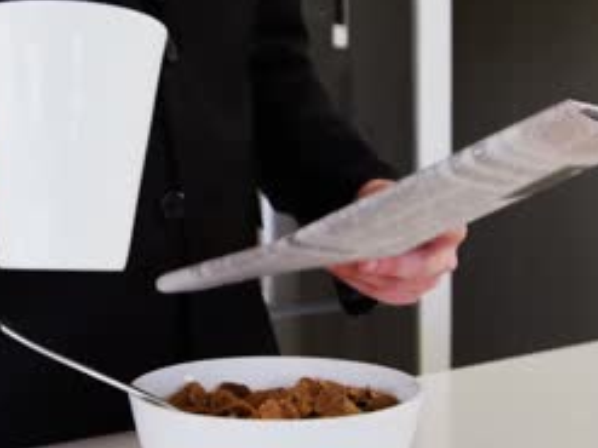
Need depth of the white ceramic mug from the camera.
67.5 centimeters
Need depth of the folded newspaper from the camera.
71.8 centimeters
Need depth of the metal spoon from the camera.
82.5 centimeters
